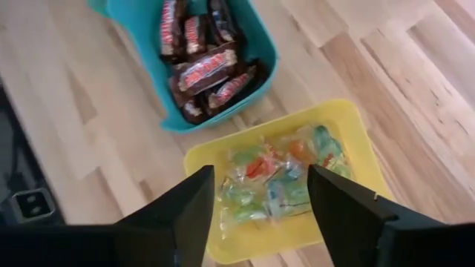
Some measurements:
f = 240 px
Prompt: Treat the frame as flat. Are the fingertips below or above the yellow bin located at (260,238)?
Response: above

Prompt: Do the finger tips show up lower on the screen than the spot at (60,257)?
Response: no

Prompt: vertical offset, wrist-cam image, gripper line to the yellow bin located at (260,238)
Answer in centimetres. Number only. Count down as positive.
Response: +15.4

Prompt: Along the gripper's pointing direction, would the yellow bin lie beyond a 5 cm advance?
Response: yes

